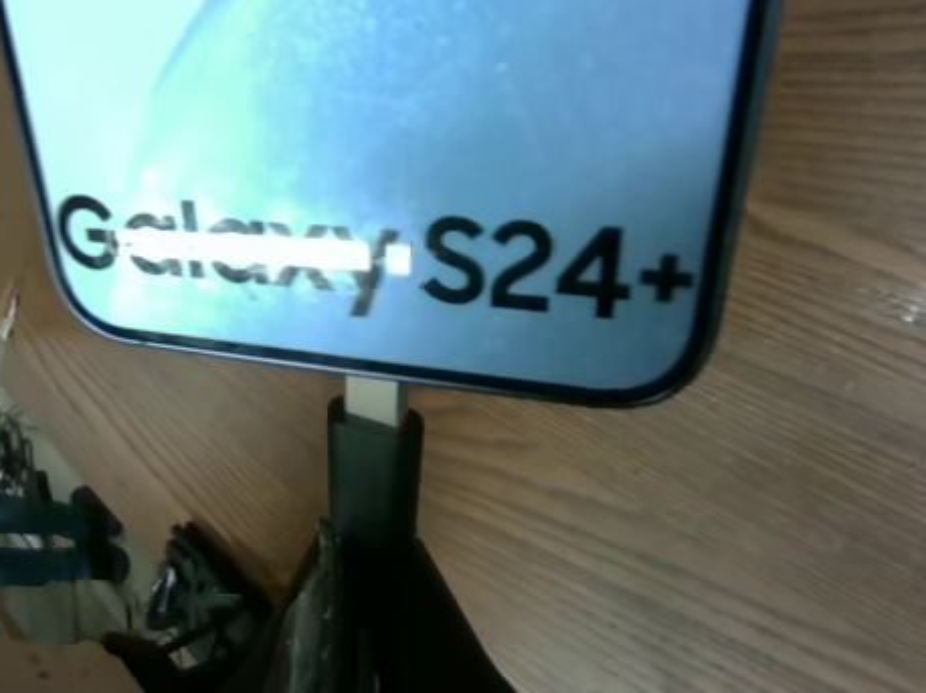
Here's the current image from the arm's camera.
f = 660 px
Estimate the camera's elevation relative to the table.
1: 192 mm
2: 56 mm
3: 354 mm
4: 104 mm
3
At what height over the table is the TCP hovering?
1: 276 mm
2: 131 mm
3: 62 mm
1
